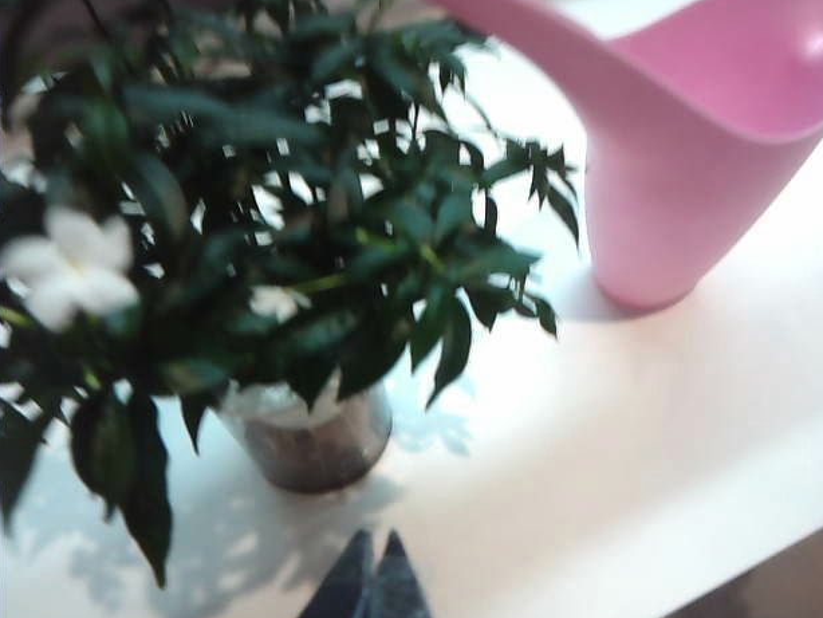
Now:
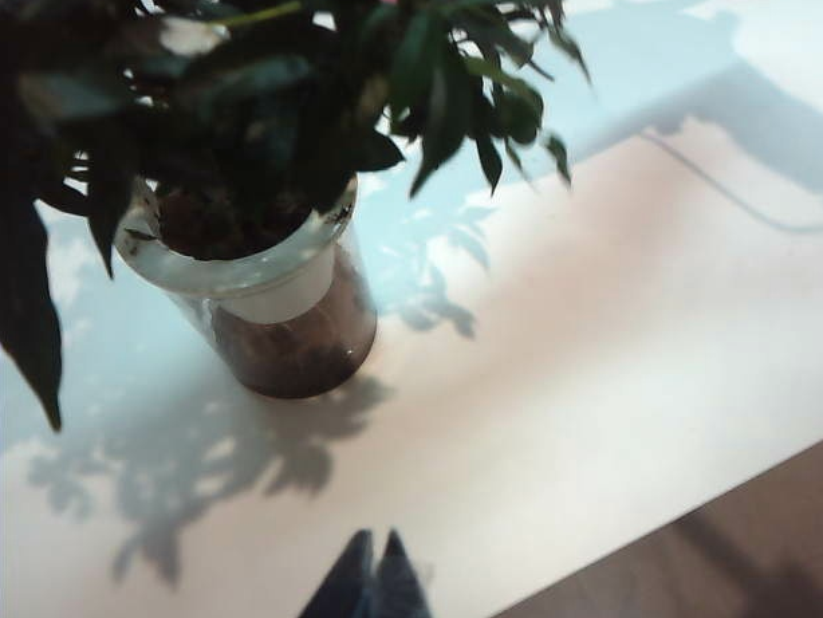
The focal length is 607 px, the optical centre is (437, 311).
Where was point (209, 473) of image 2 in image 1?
[232, 569]
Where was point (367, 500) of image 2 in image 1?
hidden
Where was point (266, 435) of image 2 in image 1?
[286, 530]
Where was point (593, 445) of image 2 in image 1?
[591, 546]
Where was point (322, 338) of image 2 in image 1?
[342, 438]
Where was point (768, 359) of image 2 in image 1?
[753, 464]
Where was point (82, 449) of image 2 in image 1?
[116, 542]
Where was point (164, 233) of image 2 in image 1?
hidden
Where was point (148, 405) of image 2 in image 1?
[178, 500]
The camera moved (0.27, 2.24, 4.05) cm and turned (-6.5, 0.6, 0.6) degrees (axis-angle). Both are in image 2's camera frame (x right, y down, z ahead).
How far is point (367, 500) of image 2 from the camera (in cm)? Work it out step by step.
In image 1: hidden, so can't triangulate
Depth by eye ≈ 34.1 cm
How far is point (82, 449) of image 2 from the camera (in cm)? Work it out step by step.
In image 1: (116, 542)
Lens distortion: small
With the camera's turn undone = (116, 542) rotated by (6.5, -0.6, -0.6) degrees = (122, 470)
Shift in x = 122 - 82 = 40 px
Pixels from centre = 122 - 437 = -315 px
Depth = (focal length × move right - pixels from centre × move ahead) / shift = (607 × 0.27 - (-315) × 4.05) / 40 = (163.89 - (-1275.75)) / 40 = 1439.64 / 40 = 36.0 cm
